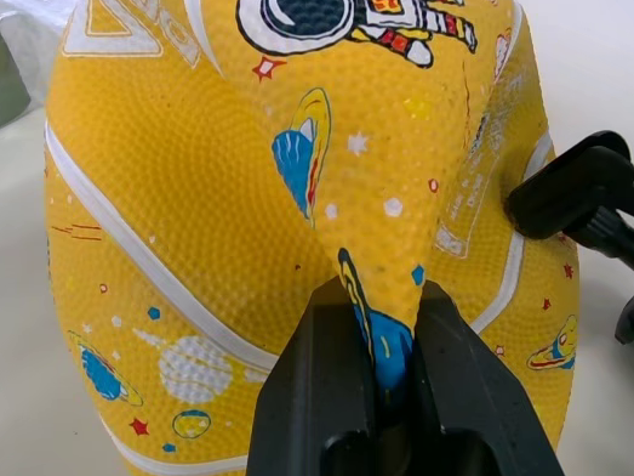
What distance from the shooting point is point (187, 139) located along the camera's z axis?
0.105 m

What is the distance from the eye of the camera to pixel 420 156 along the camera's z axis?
68mm

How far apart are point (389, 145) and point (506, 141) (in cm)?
7.9

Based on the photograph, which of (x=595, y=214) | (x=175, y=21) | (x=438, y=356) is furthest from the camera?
(x=595, y=214)

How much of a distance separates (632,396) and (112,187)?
220 millimetres

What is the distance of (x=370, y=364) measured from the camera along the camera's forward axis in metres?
0.067

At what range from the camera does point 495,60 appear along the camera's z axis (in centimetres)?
8.5

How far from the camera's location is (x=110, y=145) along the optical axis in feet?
0.356

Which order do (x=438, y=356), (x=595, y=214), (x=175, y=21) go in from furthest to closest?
(x=595, y=214) → (x=175, y=21) → (x=438, y=356)

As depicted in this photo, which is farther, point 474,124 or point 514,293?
point 514,293

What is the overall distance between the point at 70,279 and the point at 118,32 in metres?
0.061

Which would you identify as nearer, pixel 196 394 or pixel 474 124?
pixel 474 124

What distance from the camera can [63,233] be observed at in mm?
118

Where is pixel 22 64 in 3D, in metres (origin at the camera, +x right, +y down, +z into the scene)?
(-0.168, -0.098, 0.270)

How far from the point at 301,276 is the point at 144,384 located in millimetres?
48

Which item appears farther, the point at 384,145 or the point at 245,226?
the point at 245,226

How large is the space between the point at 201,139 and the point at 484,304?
0.263ft

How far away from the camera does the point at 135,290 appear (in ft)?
0.356

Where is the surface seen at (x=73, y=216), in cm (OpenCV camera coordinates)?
(-5.9, -0.5, 11.5)

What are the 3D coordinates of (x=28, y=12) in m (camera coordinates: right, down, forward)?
(-0.172, -0.134, 0.283)

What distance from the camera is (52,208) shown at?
0.396 ft

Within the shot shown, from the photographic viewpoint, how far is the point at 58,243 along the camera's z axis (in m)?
0.120

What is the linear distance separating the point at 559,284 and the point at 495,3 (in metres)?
0.085
